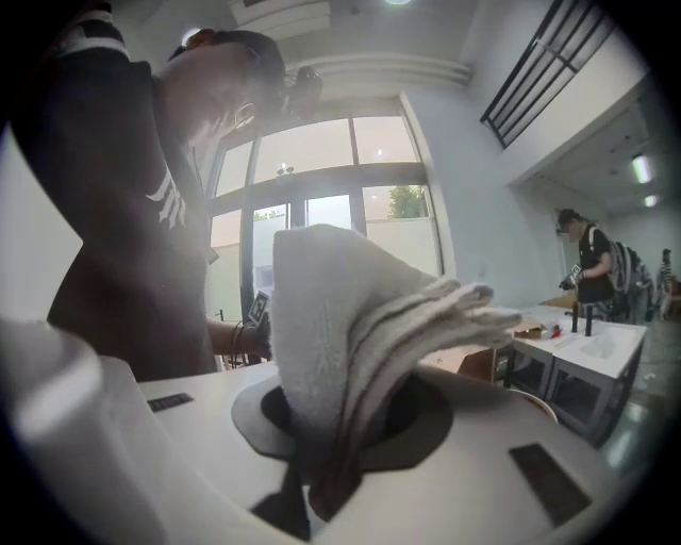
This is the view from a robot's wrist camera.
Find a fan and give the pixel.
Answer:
I can't tell, because I don't see any fan.
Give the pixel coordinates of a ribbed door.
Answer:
I'd need a view that shows the ribbed door, and this one doesn't.
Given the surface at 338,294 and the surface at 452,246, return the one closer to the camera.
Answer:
The surface at 338,294.
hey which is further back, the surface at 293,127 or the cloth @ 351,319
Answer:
The surface at 293,127.
